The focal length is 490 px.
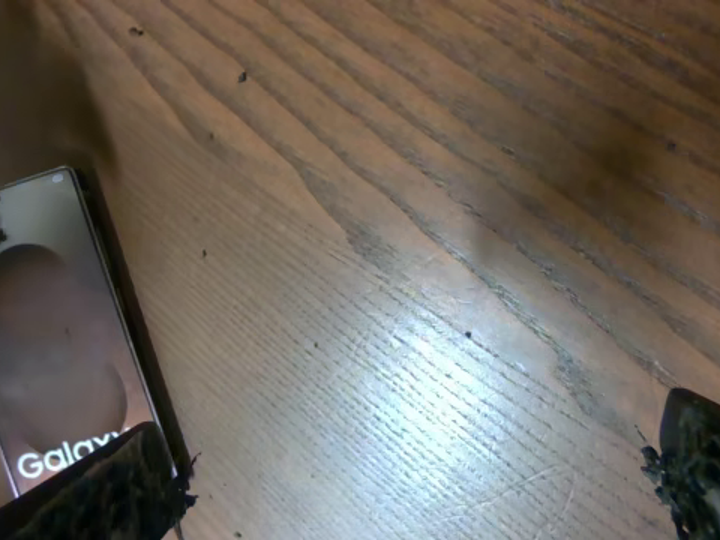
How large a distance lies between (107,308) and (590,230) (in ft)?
0.693

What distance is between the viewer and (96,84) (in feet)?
0.739

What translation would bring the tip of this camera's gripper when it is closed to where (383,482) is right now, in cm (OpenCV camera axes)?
(0.2, 4.6, 8.9)

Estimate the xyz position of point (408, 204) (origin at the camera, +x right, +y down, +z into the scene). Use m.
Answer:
(0.016, -0.021, 0.158)

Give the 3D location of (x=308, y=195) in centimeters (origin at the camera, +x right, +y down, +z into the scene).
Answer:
(-1.8, -2.7, 17.7)

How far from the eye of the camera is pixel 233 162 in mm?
192

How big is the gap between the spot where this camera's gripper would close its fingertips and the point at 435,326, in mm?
70

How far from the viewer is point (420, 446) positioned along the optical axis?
17.2 cm

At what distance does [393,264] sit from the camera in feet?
0.540

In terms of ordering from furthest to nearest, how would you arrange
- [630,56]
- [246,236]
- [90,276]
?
[90,276] → [246,236] → [630,56]

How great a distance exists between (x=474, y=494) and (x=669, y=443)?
9.4 cm

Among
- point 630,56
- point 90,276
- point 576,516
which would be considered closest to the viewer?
point 630,56

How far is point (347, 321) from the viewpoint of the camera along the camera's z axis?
179 mm

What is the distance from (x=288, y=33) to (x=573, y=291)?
0.127 meters

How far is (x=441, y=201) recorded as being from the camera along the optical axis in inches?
5.97

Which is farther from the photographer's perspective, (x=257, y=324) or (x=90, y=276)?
(x=90, y=276)

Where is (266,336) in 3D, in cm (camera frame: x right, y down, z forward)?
(-3.7, 2.7, 20.0)

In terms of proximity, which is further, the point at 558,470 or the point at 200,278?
the point at 200,278

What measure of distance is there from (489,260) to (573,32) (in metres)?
0.066

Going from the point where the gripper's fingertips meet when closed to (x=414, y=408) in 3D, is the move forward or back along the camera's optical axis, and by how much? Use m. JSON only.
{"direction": "forward", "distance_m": 0.076}

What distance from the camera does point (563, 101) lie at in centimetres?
12.8

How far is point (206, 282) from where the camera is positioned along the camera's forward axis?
0.698ft

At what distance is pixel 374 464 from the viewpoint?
0.605ft

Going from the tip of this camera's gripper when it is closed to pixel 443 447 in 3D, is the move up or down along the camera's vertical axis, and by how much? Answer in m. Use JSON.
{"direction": "down", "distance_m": 0.027}

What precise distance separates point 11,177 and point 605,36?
0.295 metres

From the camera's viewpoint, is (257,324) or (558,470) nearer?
(558,470)

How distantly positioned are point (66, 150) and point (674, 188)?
259mm
